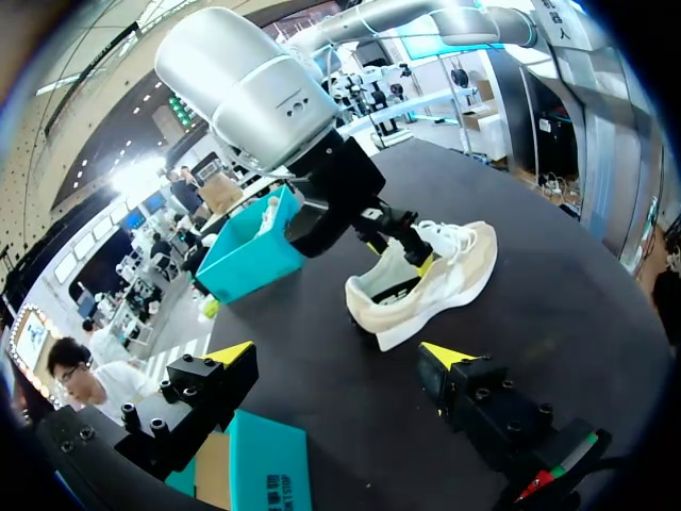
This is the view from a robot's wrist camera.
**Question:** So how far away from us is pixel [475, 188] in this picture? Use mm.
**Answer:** approximately 499 mm

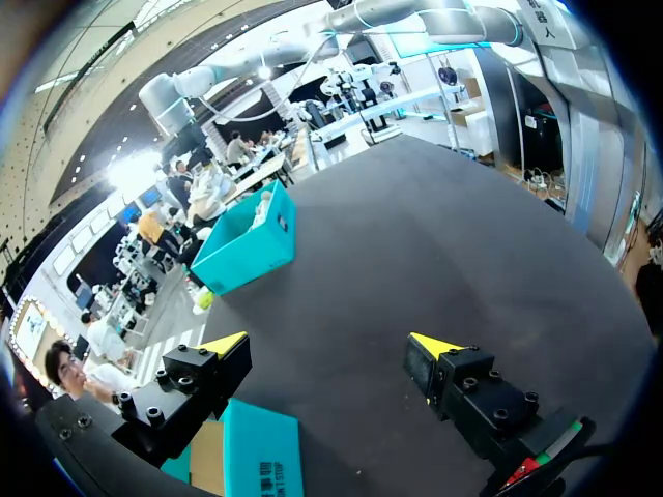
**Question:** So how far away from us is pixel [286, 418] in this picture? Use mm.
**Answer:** approximately 255 mm

